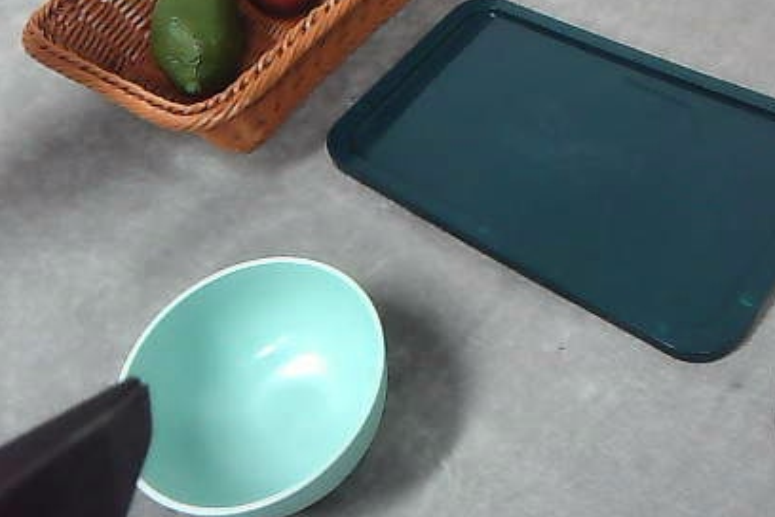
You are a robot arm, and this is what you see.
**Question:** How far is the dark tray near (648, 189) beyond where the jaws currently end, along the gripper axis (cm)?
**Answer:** It's 32.0 cm.

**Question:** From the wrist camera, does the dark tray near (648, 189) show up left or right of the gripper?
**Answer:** Right, as far as I can tell.

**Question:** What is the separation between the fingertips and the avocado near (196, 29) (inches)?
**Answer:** The fingertips are 17.1 in from the avocado near (196, 29).

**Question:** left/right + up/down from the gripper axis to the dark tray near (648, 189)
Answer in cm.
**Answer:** To center the dark tray near (648, 189) on the tool axis, the gripper moves 9.8 cm to the right and 8.8 cm down.

